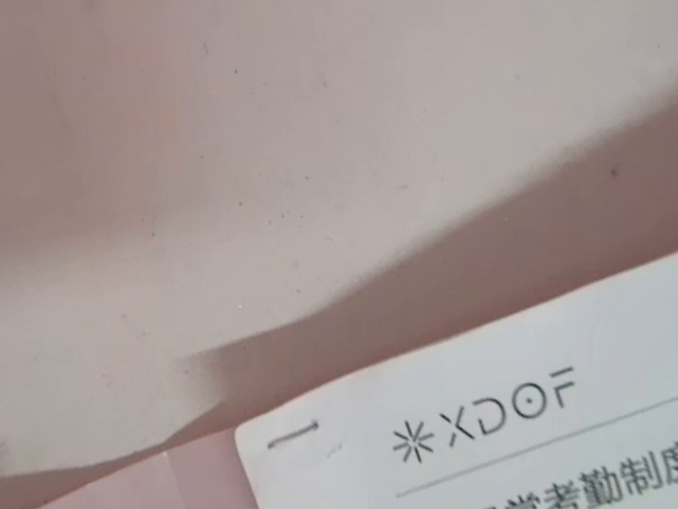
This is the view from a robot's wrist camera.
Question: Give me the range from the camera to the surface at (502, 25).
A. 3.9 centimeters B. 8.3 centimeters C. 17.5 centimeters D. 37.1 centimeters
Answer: C.

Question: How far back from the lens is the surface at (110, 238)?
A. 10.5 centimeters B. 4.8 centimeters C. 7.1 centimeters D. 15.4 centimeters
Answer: D.

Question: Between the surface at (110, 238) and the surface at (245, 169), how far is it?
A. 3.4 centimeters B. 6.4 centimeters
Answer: A.

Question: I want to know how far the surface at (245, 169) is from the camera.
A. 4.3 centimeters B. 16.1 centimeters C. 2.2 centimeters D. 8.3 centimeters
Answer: B.

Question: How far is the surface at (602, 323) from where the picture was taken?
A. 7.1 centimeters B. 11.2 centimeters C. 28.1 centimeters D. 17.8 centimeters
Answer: D.

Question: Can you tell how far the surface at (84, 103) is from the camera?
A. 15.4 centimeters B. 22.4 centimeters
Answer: A.

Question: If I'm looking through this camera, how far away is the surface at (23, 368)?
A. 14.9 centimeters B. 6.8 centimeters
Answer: A.

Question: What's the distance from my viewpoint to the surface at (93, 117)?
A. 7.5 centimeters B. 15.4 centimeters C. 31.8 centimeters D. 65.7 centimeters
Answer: B.

